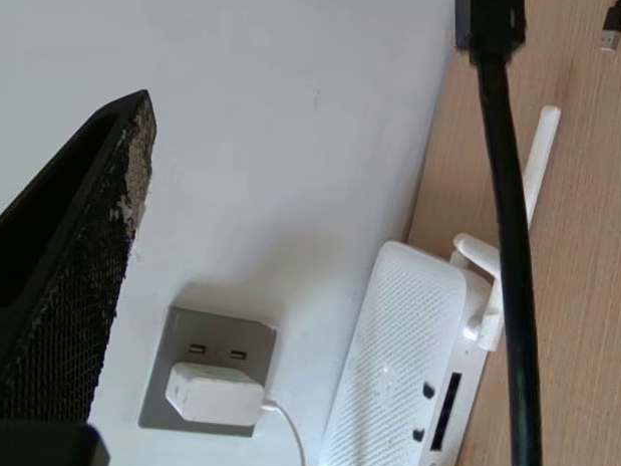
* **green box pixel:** Not visible.
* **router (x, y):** (404, 367)
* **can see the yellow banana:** 0.
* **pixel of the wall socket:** (204, 345)
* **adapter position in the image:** (213, 393)
